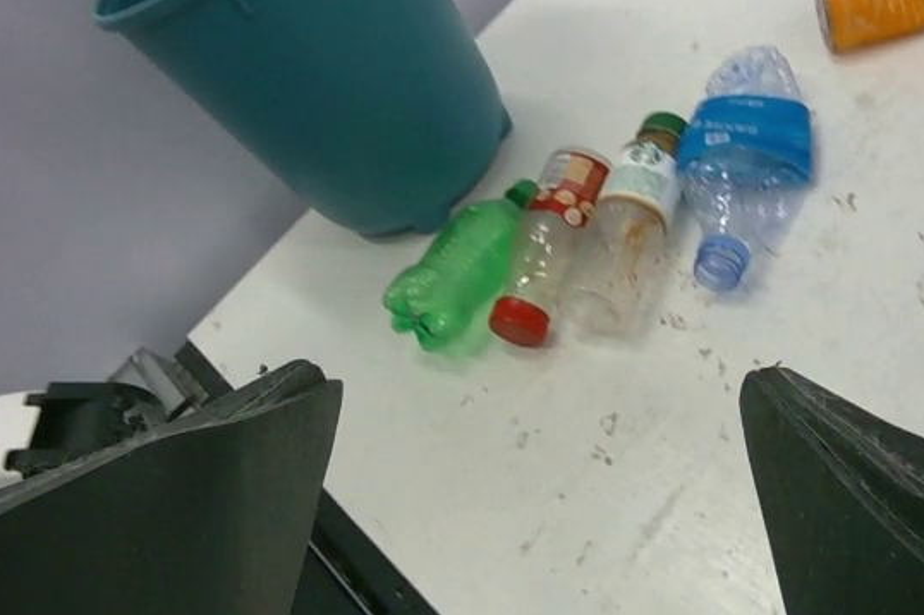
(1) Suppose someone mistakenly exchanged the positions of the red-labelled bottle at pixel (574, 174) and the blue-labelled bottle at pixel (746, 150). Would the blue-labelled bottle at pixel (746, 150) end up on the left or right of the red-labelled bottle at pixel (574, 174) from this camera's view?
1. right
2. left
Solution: 2
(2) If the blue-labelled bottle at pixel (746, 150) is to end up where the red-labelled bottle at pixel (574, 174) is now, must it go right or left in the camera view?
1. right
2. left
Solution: 2
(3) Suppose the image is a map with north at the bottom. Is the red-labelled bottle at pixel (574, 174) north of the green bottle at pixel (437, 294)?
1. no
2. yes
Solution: 1
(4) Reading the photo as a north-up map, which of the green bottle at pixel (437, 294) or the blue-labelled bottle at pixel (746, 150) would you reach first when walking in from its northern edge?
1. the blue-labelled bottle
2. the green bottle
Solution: 1
